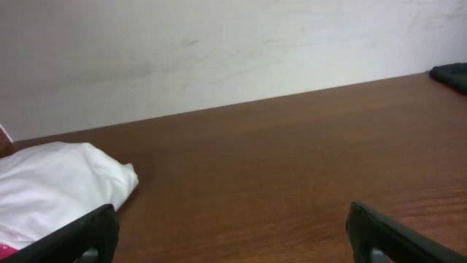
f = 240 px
How far do the arm's fingertips sit from the white cloth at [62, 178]? Measure in centimeters. Answer in a sentence. Answer: I'd put it at 31.3 cm.
